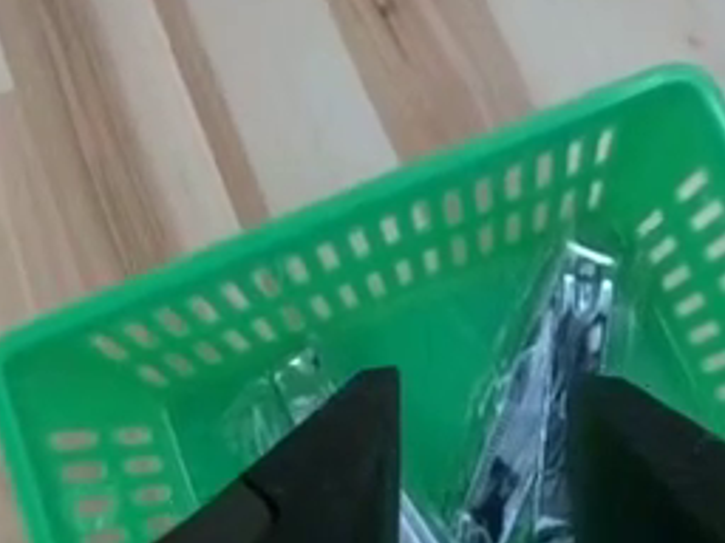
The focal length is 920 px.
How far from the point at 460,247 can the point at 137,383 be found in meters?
0.080

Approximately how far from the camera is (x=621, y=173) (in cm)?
20.7

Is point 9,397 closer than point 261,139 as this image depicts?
Yes

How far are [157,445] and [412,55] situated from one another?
11.9 cm

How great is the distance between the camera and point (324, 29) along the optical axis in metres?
0.248

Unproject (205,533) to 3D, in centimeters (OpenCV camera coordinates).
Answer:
(-1.1, 1.9, 6.7)

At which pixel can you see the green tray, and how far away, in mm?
(103, 383), 203 mm

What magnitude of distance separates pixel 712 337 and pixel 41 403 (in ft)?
0.462

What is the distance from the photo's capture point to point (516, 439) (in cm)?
21.4

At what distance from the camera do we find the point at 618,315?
8.55 inches

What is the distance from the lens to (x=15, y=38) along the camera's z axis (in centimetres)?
25.7

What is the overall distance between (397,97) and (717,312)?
0.326 feet

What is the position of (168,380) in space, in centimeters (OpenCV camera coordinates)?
(-4.5, 2.5, 21.8)

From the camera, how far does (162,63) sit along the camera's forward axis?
0.823ft

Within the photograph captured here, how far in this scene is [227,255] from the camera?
0.177m

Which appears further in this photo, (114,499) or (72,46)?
(72,46)

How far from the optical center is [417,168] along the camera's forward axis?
17.7cm

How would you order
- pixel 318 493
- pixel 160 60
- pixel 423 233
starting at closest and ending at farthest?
1. pixel 318 493
2. pixel 423 233
3. pixel 160 60
